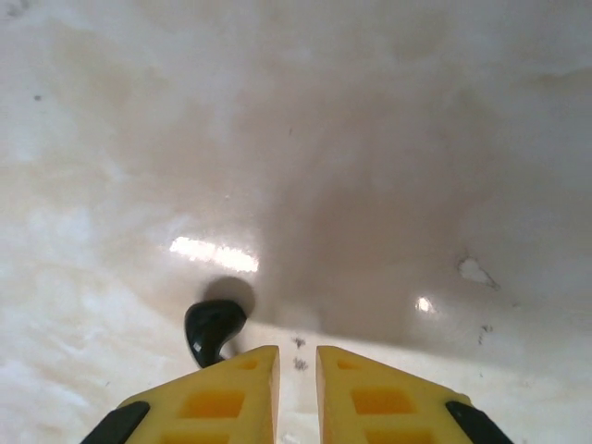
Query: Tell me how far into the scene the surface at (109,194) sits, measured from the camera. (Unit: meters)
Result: 0.100 meters
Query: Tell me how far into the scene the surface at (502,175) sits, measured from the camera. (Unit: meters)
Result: 0.080 meters
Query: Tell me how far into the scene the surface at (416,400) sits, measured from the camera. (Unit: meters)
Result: 0.064 meters
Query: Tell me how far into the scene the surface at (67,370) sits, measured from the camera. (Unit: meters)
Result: 0.127 meters
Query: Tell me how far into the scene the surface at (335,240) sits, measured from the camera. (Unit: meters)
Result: 0.093 meters
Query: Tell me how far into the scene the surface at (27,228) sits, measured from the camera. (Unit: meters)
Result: 0.109 meters
